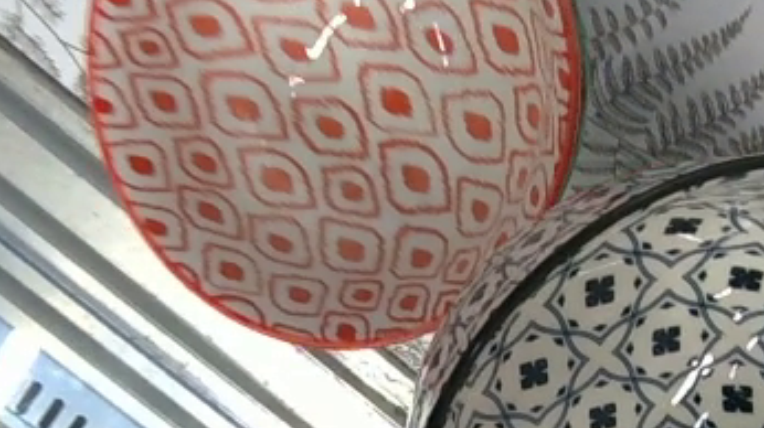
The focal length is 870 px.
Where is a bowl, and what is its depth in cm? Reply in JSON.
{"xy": [336, 56], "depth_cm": 23.0}
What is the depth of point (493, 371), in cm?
16.1
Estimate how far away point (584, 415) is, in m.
0.18
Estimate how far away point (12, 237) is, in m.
0.33
